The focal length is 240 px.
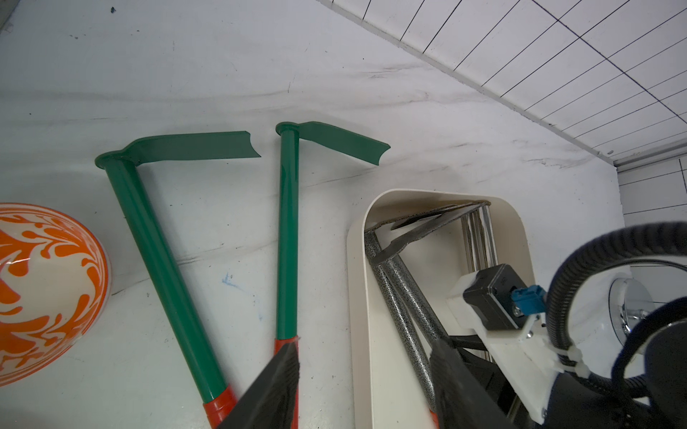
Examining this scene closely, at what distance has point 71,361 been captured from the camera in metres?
0.203

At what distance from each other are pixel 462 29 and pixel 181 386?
60.4 centimetres

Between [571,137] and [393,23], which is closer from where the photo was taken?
[393,23]

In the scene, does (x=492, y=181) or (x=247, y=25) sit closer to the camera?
(x=247, y=25)

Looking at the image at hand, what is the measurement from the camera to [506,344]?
0.536 feet

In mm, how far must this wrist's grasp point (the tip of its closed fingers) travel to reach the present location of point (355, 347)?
199

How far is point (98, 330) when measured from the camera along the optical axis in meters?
0.213

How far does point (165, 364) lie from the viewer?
0.226 metres

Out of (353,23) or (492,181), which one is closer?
(353,23)

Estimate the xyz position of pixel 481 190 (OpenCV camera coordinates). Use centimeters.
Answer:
(22.7, -4.3, 43.3)

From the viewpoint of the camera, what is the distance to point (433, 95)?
43.2cm

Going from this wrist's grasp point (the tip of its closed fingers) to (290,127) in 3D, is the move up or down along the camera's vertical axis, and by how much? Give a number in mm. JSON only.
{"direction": "up", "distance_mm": 150}

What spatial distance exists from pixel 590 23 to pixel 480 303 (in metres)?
0.499

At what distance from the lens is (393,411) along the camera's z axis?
0.297 metres

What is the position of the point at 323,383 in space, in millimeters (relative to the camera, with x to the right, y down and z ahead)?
(-35, 179, 275)

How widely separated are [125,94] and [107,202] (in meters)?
0.109

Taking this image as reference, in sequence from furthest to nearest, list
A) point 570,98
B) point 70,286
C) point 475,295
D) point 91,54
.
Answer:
point 570,98 → point 91,54 → point 70,286 → point 475,295

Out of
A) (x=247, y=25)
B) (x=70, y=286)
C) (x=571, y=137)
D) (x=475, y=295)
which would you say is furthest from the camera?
(x=571, y=137)

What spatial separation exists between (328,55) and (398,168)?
0.191 m

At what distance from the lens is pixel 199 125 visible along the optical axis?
27.6 centimetres

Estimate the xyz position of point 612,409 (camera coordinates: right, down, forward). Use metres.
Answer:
(0.163, 0.115, 0.152)

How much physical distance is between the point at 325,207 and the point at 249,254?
0.347 ft

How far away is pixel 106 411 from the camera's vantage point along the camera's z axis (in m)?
0.206

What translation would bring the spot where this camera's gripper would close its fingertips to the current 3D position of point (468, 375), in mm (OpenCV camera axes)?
(35, -5, -21)

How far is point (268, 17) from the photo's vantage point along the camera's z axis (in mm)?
335

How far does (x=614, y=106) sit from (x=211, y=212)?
30.74 inches

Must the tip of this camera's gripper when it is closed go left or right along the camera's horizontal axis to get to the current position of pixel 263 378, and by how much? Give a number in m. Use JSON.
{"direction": "left", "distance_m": 0.028}
